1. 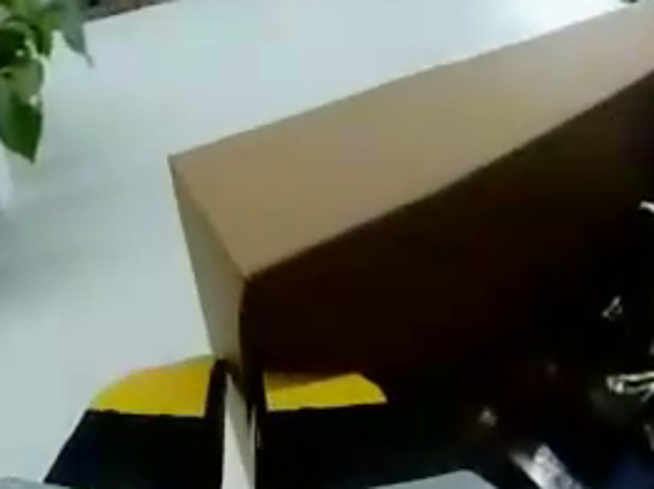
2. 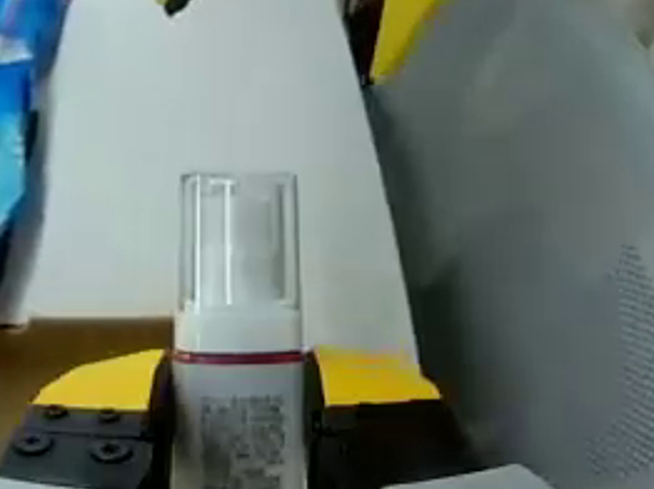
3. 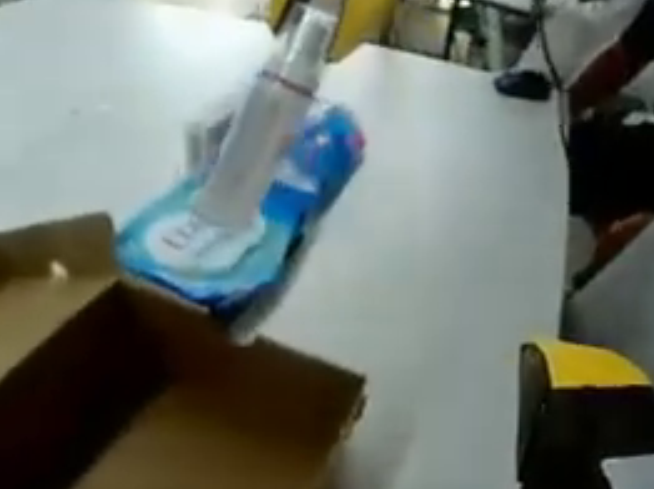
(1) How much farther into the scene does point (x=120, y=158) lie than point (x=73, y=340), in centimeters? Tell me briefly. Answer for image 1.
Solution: Roughly 17 cm.
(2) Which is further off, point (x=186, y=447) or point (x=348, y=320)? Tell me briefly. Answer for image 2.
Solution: Point (x=348, y=320).
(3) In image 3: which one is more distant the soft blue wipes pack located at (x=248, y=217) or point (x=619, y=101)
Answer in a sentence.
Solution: That would be point (x=619, y=101).
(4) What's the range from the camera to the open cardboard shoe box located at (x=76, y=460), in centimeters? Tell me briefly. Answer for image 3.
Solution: Estimated at 28 cm.
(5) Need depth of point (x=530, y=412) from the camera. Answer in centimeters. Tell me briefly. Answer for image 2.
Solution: Maybe 27 cm.
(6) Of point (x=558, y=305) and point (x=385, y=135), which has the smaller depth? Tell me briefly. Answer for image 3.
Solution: Point (x=558, y=305), by the look of it.
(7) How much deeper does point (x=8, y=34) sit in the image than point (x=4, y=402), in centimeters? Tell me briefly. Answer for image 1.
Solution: Around 6 cm, I think.
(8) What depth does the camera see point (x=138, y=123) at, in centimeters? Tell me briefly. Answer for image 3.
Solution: Estimated at 60 cm.
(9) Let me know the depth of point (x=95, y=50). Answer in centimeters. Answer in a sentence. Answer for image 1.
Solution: The depth is 76 cm.
